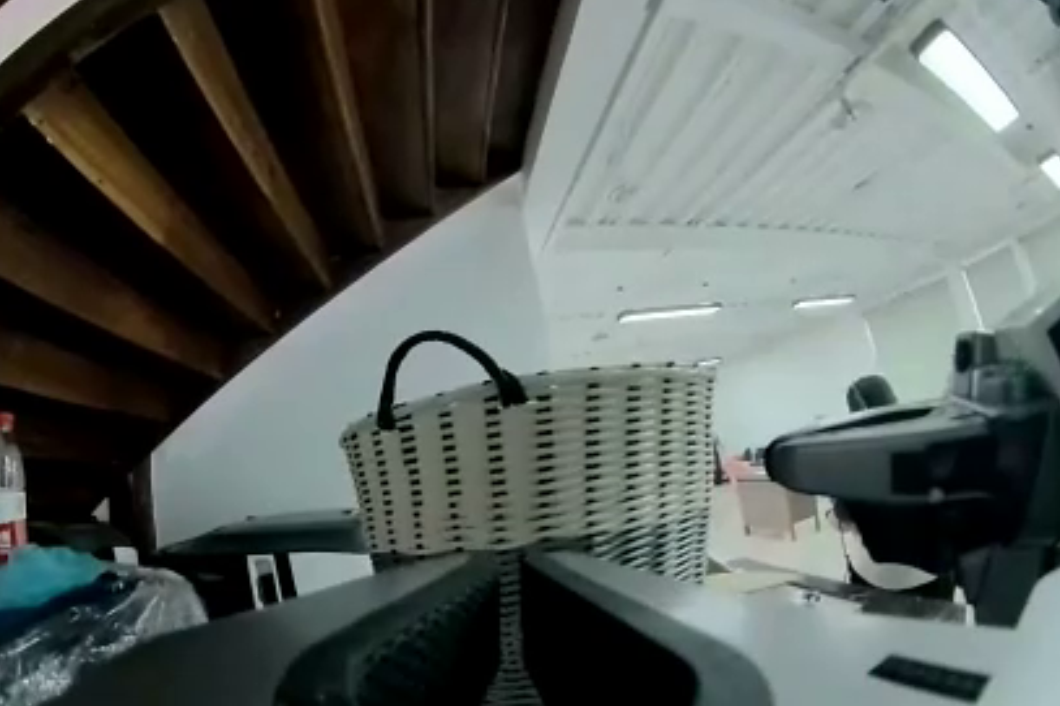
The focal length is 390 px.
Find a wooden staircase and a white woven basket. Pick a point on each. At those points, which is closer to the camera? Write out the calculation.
Wooden staircase: pixel (194, 181), depth ≈ 79.0 cm
White woven basket: pixel (550, 465), depth ≈ 29.9 cm
Depths: 29.9 < 79.0
Answer: white woven basket
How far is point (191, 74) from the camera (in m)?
0.523
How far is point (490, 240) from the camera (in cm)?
175.1
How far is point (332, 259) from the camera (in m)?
1.541
